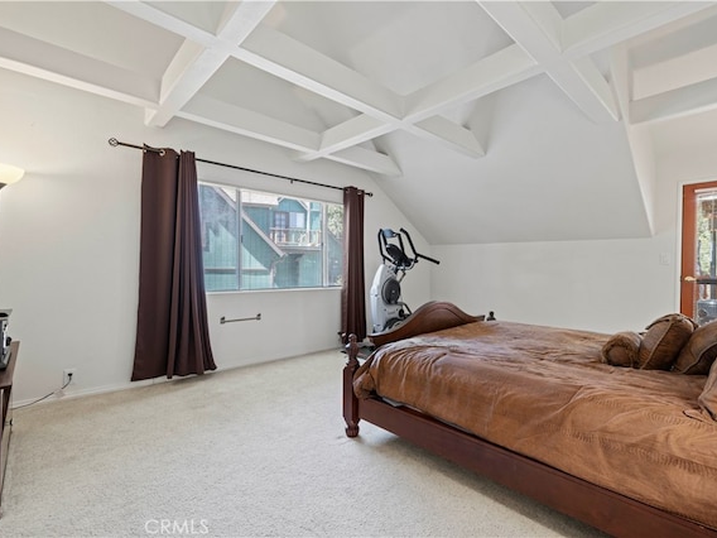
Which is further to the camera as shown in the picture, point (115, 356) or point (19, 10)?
point (115, 356)

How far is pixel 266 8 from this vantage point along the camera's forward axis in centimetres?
180

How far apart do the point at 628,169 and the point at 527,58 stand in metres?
1.87

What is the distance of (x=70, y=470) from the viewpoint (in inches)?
77.8

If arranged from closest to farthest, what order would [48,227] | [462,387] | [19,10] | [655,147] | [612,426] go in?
[612,426] → [462,387] → [19,10] → [48,227] → [655,147]

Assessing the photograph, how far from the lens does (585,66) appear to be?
2.43m

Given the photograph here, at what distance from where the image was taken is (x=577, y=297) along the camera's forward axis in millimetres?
4413

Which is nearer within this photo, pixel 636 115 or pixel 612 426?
pixel 612 426

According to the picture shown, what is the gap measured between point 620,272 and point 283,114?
412cm

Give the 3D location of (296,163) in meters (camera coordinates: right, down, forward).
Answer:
(-0.74, -1.26, 4.43)

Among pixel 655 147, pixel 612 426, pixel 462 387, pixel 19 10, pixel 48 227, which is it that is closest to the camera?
pixel 612 426

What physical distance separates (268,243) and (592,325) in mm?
3932

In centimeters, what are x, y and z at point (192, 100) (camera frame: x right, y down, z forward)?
(-135, -137, 305)

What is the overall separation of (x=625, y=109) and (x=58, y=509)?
4479 millimetres

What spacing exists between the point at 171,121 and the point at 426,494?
12.0 ft

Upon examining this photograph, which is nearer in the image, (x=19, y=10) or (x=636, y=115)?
(x=19, y=10)

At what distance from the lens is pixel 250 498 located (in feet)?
5.71

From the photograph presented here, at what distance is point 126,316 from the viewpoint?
329 centimetres

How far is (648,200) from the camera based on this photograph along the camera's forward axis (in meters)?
3.70

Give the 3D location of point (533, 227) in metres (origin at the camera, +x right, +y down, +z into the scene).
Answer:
(2.21, -0.52, 4.62)

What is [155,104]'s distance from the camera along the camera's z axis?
2866 mm

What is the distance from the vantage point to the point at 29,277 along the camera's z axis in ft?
9.38

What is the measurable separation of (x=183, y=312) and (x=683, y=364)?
3.57 meters
